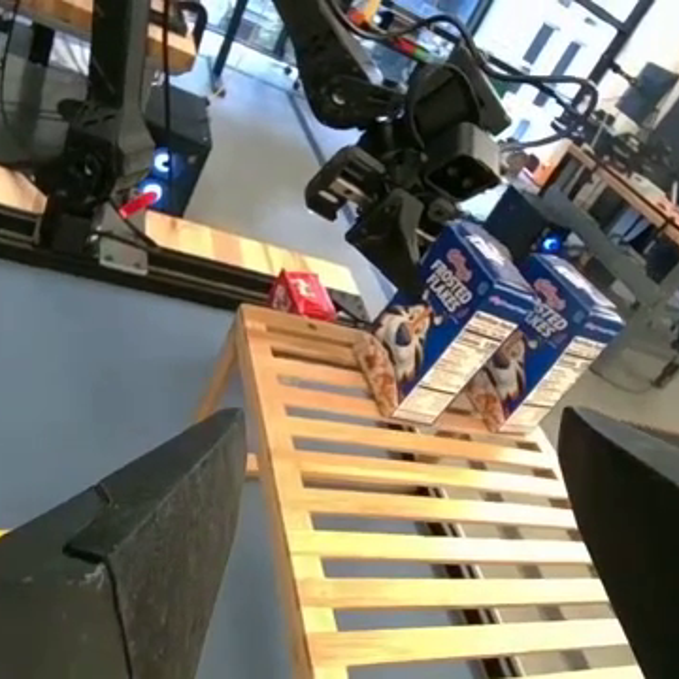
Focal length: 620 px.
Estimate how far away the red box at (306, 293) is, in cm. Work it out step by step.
Actual size: about 6.1 cm
Endpoints: (274, 286), (331, 300)
Apparent size = sqrt((331 - 274)^2 + (300 - 286)^2) = 59 px
Distance = focal length * actual size / apparent size = 620 * 6.1 / 59 = 64.1 cm
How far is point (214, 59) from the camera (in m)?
4.046
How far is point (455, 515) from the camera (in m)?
0.387
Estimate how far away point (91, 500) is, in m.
0.070
